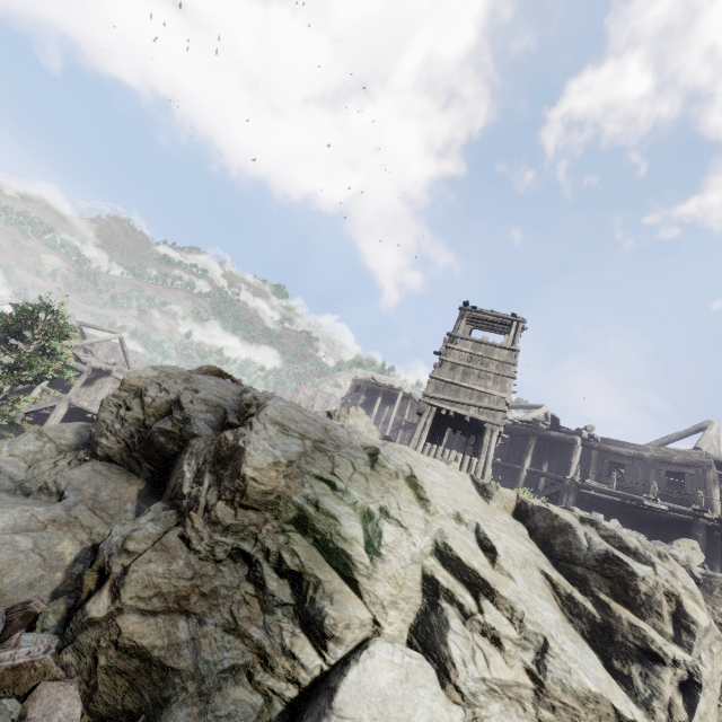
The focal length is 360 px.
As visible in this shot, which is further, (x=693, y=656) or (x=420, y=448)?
(x=420, y=448)

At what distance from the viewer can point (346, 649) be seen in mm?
6215

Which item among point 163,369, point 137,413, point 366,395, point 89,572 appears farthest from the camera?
point 366,395

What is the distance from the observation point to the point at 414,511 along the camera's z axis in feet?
25.5

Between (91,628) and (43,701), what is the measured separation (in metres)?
0.92

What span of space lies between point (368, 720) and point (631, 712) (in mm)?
4902

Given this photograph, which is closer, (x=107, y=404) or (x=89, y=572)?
(x=89, y=572)

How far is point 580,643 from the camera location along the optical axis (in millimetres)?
7043

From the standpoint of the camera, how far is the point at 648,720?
641cm

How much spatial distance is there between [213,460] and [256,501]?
1846mm

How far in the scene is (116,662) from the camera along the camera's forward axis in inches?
215

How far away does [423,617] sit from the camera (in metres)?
6.93

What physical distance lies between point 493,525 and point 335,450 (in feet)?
13.4

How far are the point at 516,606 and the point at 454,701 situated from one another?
1873mm

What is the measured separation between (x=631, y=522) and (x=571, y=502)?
2.99 metres

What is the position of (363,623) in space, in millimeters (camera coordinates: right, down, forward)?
(51, 4708, 6480)

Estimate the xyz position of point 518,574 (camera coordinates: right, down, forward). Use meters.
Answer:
(3.27, 4.44, 7.49)

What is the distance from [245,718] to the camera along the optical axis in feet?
17.8

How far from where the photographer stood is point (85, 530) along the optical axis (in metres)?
8.77

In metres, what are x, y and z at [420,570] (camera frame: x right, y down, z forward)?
(1.19, 4.22, 7.28)

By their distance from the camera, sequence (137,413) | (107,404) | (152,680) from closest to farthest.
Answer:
(152,680)
(137,413)
(107,404)

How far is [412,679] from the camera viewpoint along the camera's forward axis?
230 inches

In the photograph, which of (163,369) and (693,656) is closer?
(693,656)
